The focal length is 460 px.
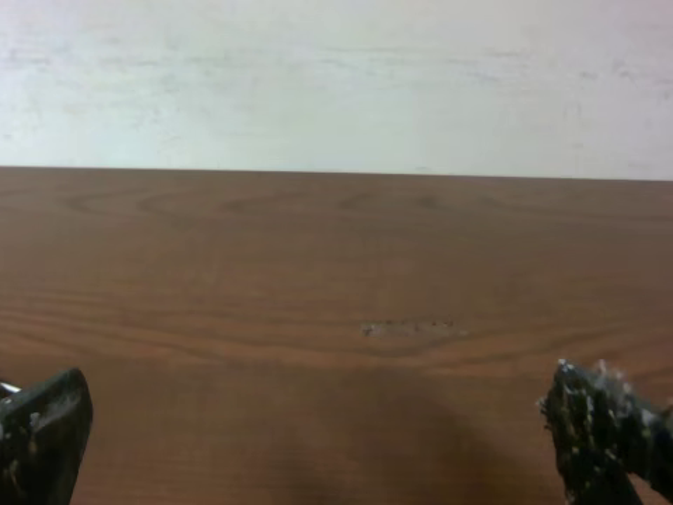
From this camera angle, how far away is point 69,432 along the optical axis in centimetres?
8.3

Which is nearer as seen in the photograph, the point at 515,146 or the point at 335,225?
the point at 335,225

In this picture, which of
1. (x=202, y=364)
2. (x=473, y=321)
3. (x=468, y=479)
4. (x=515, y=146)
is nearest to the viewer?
(x=468, y=479)

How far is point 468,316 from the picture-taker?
37.6 cm

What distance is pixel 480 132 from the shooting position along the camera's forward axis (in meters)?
0.59

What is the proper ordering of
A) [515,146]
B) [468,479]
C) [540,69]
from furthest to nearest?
1. [515,146]
2. [540,69]
3. [468,479]

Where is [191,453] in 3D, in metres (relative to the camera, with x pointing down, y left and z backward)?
(0.119, 0.086, -0.263)

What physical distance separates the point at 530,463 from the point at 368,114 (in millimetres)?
433

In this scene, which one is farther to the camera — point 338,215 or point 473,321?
point 338,215

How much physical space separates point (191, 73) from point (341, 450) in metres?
0.48

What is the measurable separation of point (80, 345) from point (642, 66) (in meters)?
0.65

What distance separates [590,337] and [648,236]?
20.3 cm

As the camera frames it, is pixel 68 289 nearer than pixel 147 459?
No

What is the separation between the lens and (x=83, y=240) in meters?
0.46

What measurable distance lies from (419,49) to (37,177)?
1.715 feet

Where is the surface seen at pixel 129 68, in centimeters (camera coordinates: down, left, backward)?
(-23.0, 25.7, -54.7)

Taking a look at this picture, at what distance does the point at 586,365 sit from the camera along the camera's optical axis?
33.4cm

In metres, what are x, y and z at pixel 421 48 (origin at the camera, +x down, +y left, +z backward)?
(-0.239, -0.098, -0.535)

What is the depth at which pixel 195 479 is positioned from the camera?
0.821 ft

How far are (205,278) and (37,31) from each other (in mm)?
399

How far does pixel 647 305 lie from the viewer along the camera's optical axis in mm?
395

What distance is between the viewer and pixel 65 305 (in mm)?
371

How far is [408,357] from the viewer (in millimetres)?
335
